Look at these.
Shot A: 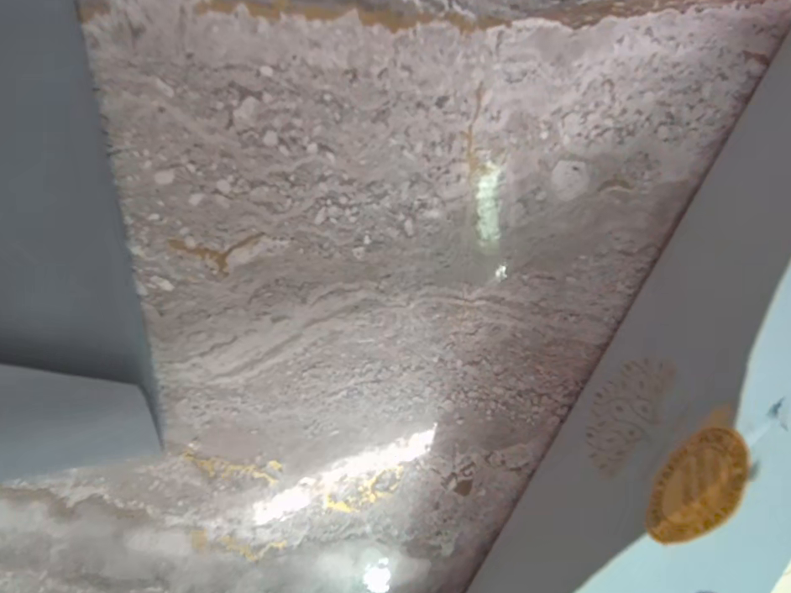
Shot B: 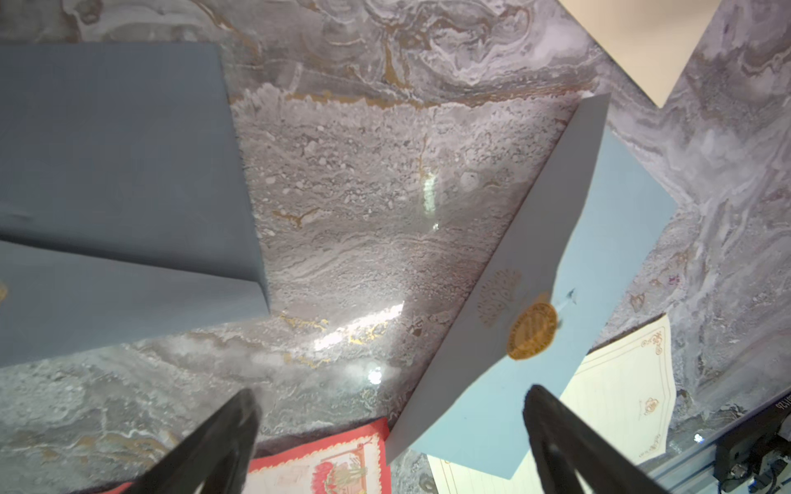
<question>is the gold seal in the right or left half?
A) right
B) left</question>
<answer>A) right</answer>
